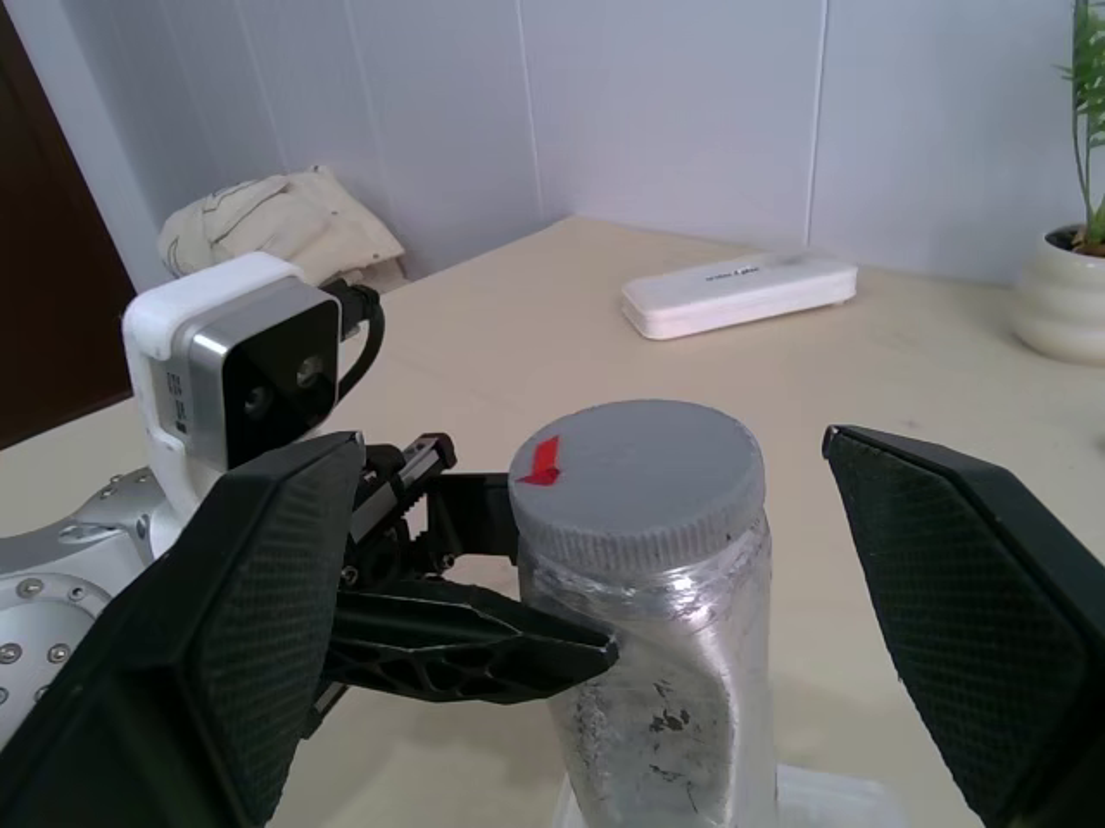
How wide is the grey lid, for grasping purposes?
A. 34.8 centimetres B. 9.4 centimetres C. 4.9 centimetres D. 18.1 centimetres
C. 4.9 centimetres
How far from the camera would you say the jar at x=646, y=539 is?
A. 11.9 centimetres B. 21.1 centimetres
A. 11.9 centimetres
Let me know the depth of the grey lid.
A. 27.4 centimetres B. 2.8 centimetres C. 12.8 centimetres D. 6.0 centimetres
C. 12.8 centimetres
